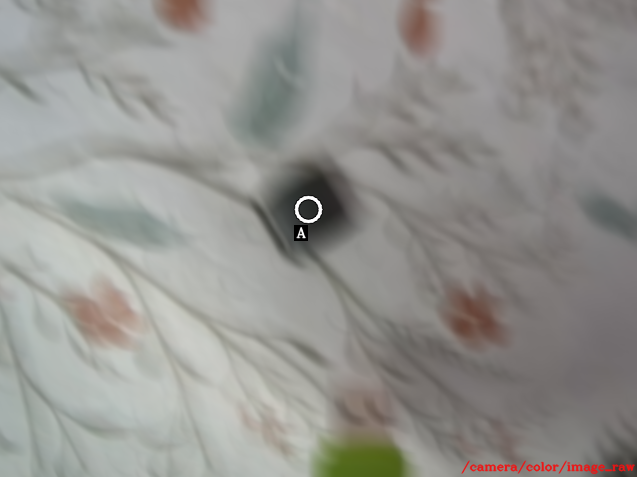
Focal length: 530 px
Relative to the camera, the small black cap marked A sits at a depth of 11.3 cm.
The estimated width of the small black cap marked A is 1.7 cm.
